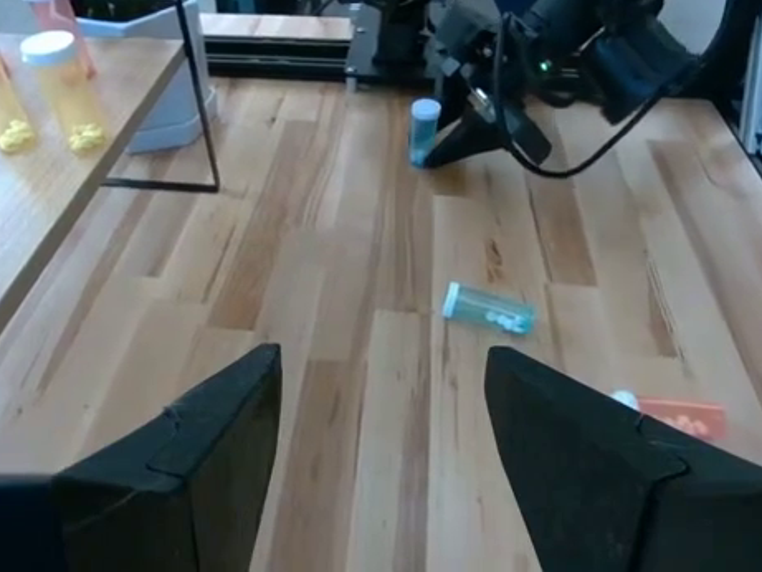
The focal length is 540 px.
Prompt: Turn this picture through a full turn: is the white cap seen at (47, 48) then on the left or right of it?
Response: left

Prompt: If you push the pink bottle seen at (57, 10) sideways from its right side, as seen from the camera, does it move away from the gripper or toward the gripper?
Response: away from the gripper

